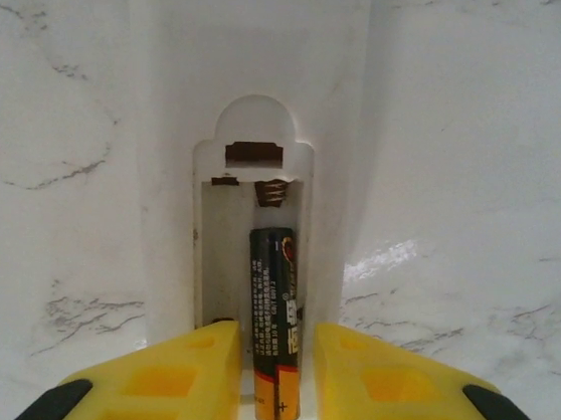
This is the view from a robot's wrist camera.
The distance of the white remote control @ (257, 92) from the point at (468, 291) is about 4in.
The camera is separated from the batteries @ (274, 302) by 3in.
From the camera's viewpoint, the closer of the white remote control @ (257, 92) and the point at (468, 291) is the white remote control @ (257, 92).
